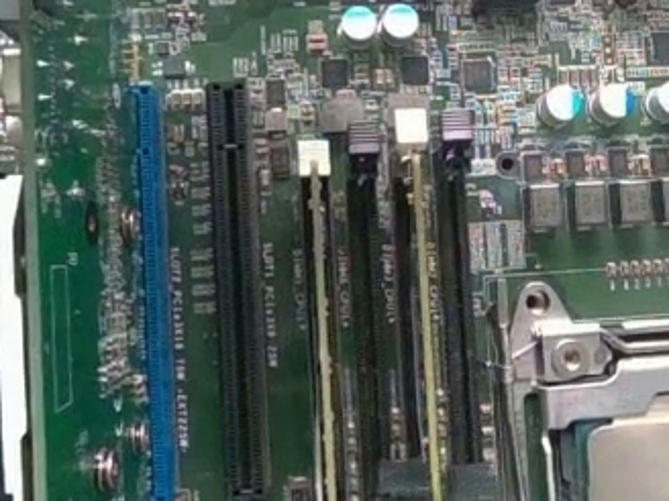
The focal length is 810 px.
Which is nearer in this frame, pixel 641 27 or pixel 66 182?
pixel 66 182

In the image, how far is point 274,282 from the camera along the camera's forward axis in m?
0.184

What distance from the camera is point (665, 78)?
0.186 m

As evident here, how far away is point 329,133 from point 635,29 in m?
0.078

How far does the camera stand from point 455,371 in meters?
0.178

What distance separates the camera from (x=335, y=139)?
18.2 centimetres

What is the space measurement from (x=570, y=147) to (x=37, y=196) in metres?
0.120

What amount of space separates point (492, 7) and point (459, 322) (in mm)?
73

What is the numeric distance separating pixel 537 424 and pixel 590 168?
0.060 meters

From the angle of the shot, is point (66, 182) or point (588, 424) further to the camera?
point (588, 424)

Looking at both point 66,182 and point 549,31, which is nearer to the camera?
point 66,182

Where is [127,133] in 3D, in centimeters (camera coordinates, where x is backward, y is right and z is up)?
(-16.5, -4.2, 2.4)

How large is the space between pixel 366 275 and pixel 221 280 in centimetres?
3.2

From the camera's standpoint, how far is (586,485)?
180 millimetres

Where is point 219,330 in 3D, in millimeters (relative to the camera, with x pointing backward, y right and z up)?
(-182, -25, -17)

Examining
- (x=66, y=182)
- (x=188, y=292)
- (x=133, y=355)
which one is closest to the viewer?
(x=66, y=182)

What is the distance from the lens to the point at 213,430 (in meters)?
0.185

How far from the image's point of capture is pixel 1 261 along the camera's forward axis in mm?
115

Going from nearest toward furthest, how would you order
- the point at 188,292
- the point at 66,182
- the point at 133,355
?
the point at 66,182 < the point at 133,355 < the point at 188,292

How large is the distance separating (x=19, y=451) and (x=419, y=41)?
12.1cm

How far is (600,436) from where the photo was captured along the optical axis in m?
0.179

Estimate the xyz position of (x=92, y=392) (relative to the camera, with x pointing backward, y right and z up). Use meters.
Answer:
(-0.136, -0.039, -0.023)

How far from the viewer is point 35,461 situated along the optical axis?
0.115 m
